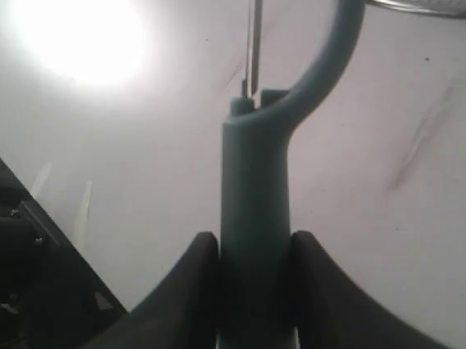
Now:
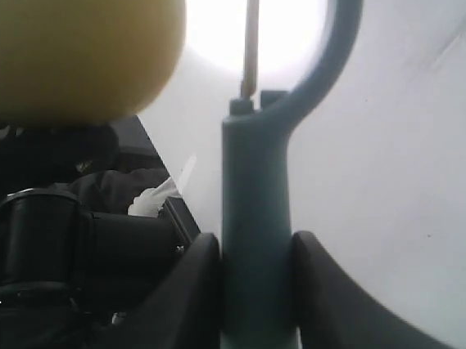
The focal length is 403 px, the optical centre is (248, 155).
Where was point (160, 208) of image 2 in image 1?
[15, 210]
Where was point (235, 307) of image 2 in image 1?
on the gripper
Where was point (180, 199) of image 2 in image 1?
[35, 202]
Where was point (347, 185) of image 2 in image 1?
[177, 169]
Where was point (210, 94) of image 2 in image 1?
[63, 111]
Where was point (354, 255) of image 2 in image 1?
[181, 213]
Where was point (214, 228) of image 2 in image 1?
[71, 220]
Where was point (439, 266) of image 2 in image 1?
hidden
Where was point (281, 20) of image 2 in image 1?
[126, 54]
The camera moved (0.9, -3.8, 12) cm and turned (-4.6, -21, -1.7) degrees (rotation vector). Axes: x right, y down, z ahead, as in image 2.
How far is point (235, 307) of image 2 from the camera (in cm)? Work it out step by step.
Match in image 1: it moves with the camera, so can't triangulate
Depth by eye ≈ 7.7 cm
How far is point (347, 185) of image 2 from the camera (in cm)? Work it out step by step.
Match in image 1: (177, 169)
Lens distortion: small
Without the rotation = (177, 169) rotated by (4.6, 21, 1.7) degrees = (327, 136)
Disparity in y = 136 - 185 = -49 px
Pixels from centre = 136 - 155 = -19 px
Depth = (focal length × move down - pixels from centre × move ahead) / disparity = (403 × (-3.8) - (-19) × 12) / (-49) = (-1531.4 - (-228)) / (-49) = -1303.4 / (-49) = 26.6 cm
